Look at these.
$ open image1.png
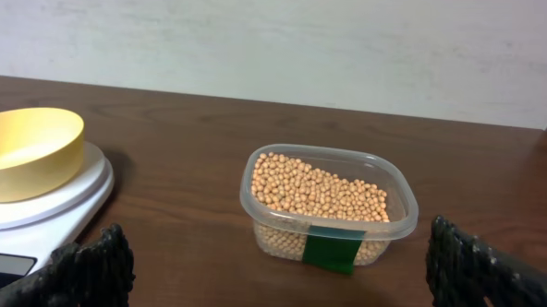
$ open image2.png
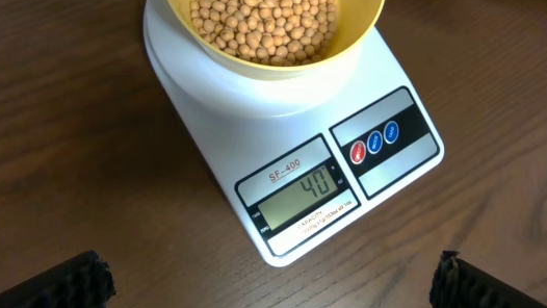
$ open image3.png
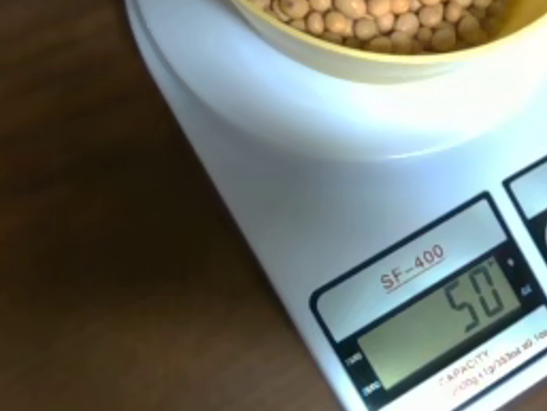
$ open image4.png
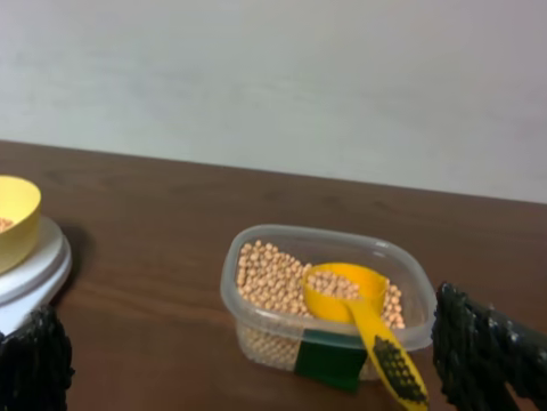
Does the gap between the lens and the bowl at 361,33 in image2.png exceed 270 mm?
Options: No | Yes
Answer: No
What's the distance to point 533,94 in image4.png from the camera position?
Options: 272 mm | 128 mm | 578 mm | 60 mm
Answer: 578 mm
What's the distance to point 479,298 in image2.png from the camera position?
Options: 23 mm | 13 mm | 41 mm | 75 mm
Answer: 75 mm
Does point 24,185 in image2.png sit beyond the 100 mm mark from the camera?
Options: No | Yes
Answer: Yes
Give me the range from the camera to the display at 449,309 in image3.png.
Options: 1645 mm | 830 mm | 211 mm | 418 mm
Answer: 211 mm
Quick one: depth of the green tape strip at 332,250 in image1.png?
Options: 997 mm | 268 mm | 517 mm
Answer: 268 mm
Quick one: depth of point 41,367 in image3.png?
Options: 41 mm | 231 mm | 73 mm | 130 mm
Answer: 231 mm
